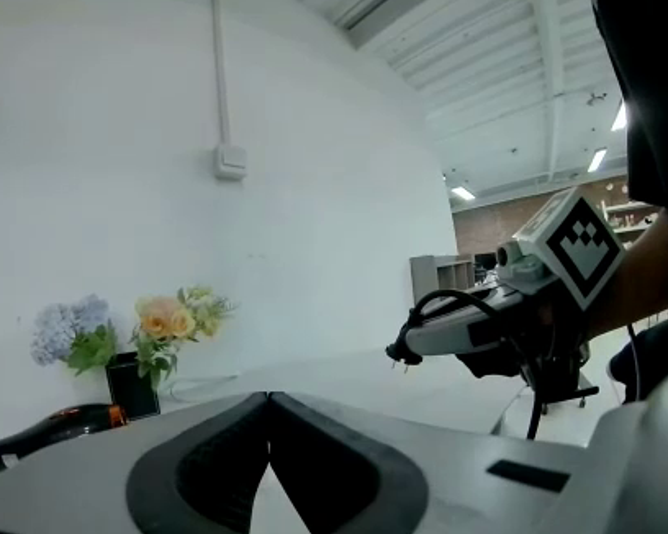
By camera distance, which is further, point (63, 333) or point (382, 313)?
point (382, 313)

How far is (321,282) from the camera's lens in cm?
88.0

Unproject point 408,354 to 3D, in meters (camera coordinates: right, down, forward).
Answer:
(0.070, 0.078, 0.222)

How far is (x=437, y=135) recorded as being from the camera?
4080 millimetres

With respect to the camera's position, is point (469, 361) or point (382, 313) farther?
point (382, 313)

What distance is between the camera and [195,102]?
1.965 feet

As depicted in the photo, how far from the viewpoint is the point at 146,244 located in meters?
0.468

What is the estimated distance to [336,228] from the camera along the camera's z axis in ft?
3.212

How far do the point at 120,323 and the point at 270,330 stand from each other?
1.355 ft

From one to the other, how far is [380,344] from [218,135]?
3.425 feet

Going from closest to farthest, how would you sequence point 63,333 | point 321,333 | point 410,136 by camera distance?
point 63,333
point 321,333
point 410,136

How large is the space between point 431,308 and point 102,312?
47.6 centimetres

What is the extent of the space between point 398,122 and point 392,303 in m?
1.350

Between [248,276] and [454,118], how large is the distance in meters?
4.351

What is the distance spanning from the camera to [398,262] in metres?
1.314

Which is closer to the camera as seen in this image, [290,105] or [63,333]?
[63,333]

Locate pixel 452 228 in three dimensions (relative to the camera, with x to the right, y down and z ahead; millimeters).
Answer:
(1030, -329, 2138)

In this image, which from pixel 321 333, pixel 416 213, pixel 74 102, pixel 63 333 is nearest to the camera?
pixel 63 333

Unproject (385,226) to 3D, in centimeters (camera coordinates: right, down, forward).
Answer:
(26.0, -20.0, 126.3)

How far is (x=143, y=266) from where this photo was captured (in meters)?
0.457

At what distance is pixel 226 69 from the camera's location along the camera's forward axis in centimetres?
70.0

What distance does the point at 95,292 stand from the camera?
37.0 cm

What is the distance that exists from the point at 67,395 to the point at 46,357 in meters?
0.239
